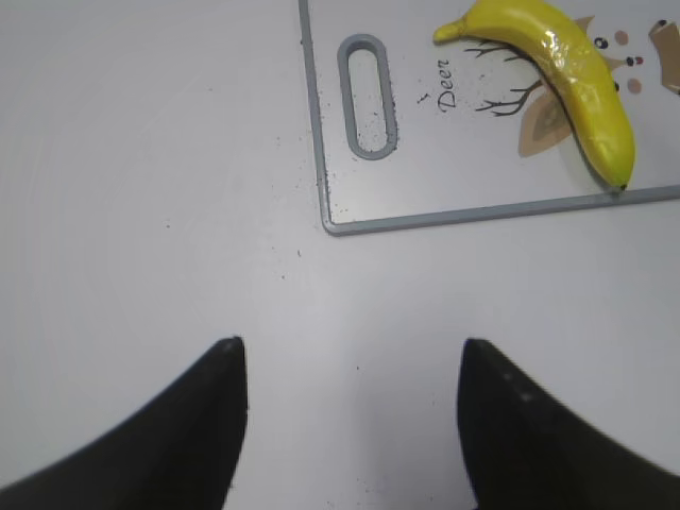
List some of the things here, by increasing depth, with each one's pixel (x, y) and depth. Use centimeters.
yellow banana: [563, 52]; 38.5 cm
white cutting board: [468, 140]; 40.9 cm

